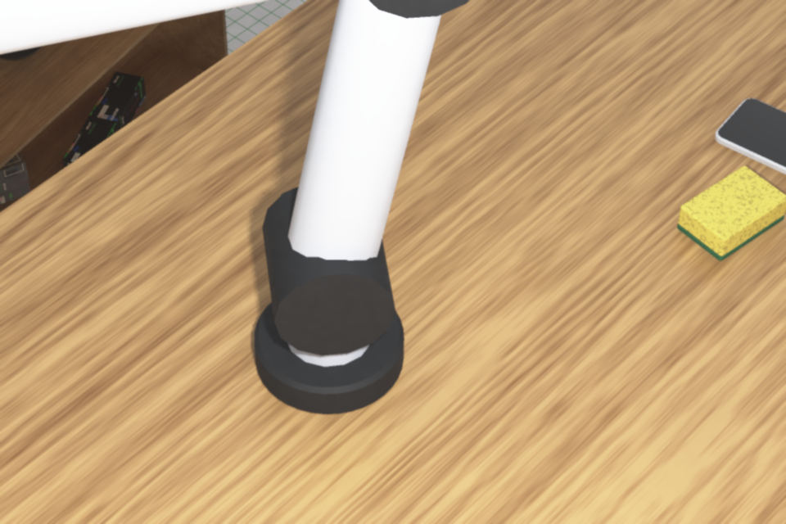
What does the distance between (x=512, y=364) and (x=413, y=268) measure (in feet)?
0.469

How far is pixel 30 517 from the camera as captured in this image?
1563 mm

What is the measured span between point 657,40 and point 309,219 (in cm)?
60.3

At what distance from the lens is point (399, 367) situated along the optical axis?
65.08 inches

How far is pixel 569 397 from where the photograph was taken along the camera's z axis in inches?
65.12

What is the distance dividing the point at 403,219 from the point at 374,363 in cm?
21.1

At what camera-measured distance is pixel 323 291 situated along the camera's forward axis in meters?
1.537

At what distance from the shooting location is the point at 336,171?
1473 millimetres

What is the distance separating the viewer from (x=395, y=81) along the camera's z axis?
4.615 feet

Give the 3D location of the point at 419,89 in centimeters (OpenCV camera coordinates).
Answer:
(2.0, -12.9, 143.6)

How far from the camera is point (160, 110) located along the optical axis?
1899 mm

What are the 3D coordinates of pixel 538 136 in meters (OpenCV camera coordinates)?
(0.142, -0.123, 1.879)

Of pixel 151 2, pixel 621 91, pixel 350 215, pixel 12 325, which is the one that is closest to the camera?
pixel 151 2

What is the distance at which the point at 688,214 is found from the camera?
5.800ft

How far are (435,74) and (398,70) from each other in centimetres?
54.5

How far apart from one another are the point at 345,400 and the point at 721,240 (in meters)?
0.386

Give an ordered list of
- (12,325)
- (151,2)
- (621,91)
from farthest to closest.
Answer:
(621,91), (12,325), (151,2)

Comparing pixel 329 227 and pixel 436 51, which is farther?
pixel 436 51

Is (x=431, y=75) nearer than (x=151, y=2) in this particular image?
No

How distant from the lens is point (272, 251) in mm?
1581

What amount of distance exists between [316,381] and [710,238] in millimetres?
401

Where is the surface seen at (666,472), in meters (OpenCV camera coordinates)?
(0.227, 0.175, 1.600)
